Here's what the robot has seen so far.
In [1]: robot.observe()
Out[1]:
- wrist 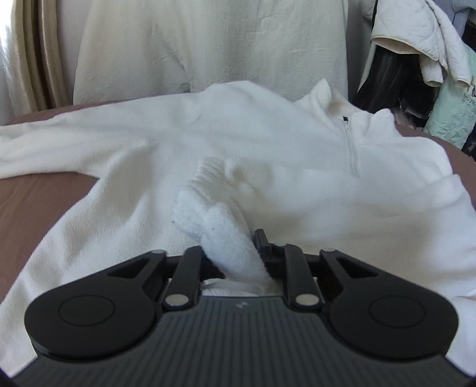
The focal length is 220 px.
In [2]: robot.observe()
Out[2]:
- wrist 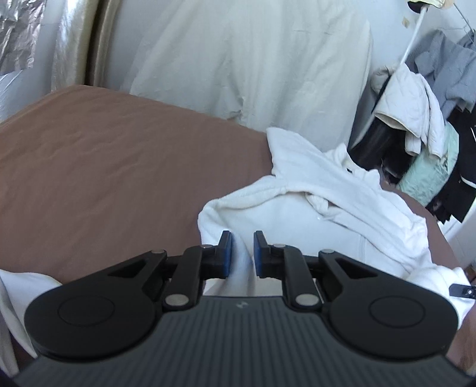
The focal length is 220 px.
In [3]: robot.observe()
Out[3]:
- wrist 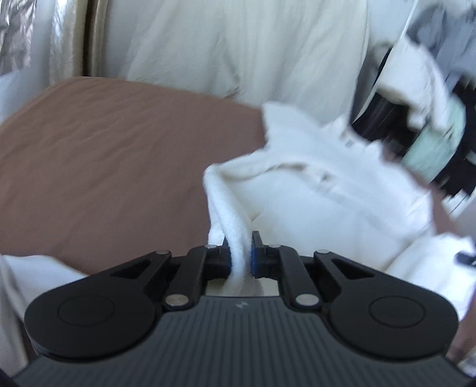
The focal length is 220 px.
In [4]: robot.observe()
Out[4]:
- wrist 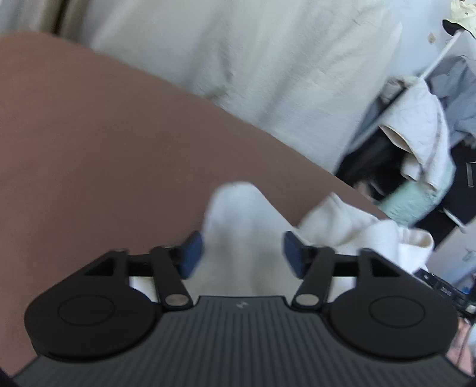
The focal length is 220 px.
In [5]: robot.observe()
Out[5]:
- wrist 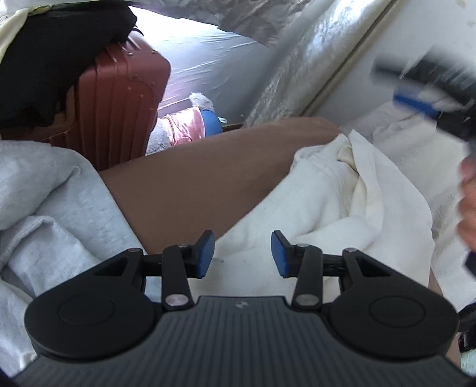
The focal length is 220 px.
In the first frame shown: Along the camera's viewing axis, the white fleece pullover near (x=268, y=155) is 252mm out.
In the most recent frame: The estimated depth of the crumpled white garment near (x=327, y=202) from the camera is 222mm.
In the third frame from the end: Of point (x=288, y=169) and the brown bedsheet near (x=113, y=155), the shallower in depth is the brown bedsheet near (x=113, y=155).
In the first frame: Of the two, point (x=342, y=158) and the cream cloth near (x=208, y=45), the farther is the cream cloth near (x=208, y=45).
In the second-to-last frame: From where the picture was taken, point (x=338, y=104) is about 603mm away.
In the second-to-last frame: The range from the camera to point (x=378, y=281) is 63mm.
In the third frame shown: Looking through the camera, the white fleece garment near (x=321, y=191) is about 343mm away.
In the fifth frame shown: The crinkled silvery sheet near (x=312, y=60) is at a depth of 679mm.
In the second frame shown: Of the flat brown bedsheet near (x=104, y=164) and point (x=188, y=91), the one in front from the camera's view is the flat brown bedsheet near (x=104, y=164).
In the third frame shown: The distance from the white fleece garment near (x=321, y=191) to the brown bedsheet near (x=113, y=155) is 336mm.
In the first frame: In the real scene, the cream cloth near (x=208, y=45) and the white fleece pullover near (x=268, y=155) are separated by 389mm, point to point.
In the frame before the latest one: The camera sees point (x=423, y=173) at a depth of 743mm.
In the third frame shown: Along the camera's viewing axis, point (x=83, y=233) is 208mm out.
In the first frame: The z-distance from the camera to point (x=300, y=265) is 85mm.
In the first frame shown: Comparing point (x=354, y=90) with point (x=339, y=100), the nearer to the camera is point (x=339, y=100).
